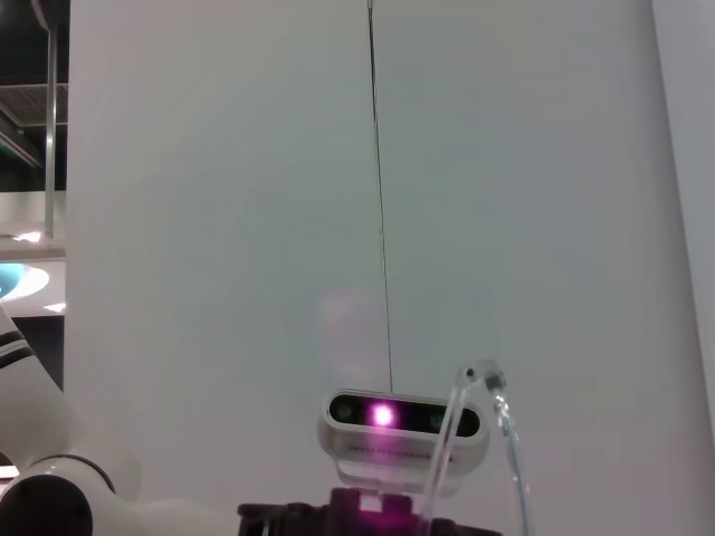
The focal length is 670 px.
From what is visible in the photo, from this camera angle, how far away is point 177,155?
84.3cm

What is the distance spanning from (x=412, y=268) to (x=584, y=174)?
24.7cm

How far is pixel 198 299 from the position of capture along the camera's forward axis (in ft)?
2.69

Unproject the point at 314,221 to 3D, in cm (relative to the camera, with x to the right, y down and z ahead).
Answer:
(-6.2, -5.9, 83.3)

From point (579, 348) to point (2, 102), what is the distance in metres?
4.49

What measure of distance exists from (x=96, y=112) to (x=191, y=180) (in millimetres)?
148

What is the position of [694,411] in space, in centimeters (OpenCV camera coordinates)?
(38.7, 16.7, 80.3)

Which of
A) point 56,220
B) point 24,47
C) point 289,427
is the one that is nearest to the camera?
point 289,427

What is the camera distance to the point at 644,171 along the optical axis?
2.796 feet

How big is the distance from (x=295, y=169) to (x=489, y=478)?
439 millimetres

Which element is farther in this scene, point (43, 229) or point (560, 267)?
point (43, 229)

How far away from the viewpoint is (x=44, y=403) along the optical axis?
50.5cm

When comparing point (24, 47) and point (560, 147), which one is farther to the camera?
point (24, 47)

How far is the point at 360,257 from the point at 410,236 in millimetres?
68

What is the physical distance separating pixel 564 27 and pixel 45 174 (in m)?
4.62

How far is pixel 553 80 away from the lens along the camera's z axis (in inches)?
34.38

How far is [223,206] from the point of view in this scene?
0.83 m

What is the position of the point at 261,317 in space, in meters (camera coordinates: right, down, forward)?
(-0.125, 0.058, 0.816)

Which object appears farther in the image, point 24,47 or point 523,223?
point 24,47

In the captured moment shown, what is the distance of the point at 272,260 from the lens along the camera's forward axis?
0.83 metres

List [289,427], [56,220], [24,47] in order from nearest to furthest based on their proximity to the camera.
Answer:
1. [289,427]
2. [24,47]
3. [56,220]

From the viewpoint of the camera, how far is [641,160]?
855 mm

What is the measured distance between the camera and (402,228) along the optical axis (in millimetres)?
834
